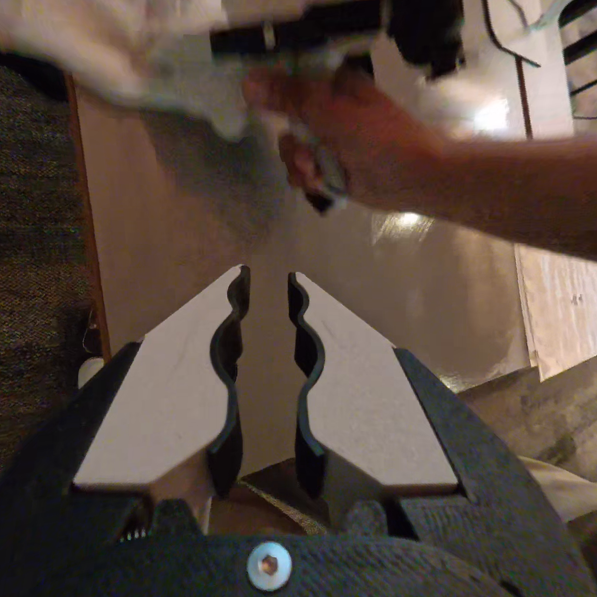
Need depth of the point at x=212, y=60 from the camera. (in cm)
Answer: 23.1 cm.
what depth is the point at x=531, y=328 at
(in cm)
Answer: 51.6 cm.
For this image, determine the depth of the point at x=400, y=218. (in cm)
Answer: 38.8 cm.
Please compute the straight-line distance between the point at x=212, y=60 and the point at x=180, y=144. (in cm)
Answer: 5.5 cm.
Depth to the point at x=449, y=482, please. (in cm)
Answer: 6.5 cm.
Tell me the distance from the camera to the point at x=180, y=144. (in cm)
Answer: 25.9 cm.
